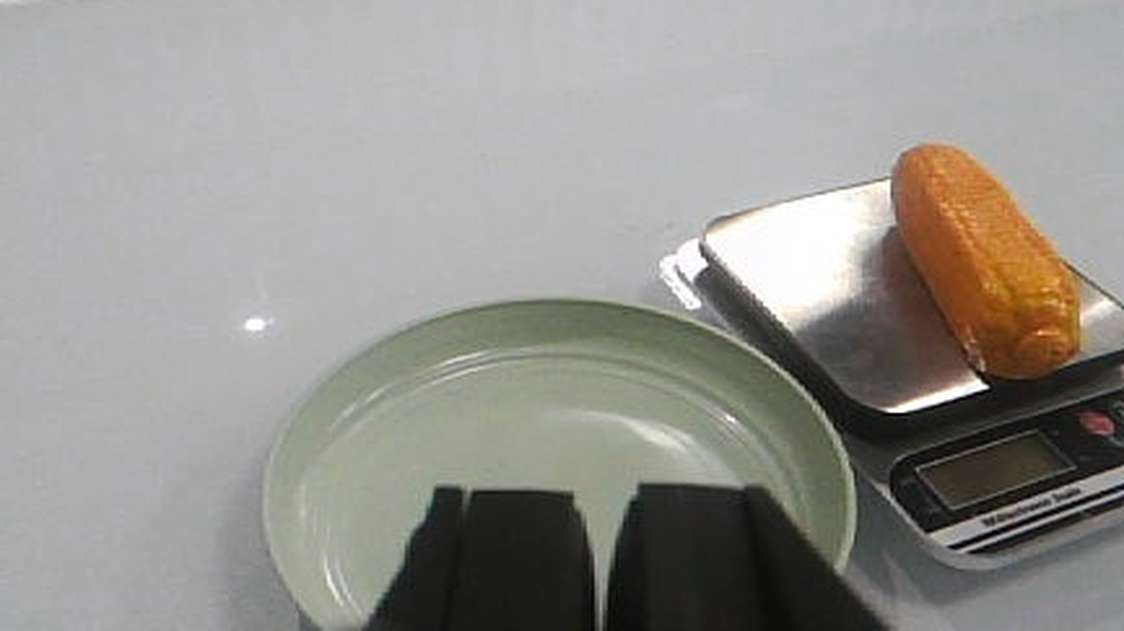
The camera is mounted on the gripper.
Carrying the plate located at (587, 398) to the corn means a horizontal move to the right in the frame.
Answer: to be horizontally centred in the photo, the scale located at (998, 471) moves left.
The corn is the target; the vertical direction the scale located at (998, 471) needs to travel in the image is up.
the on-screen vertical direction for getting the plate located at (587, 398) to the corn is up
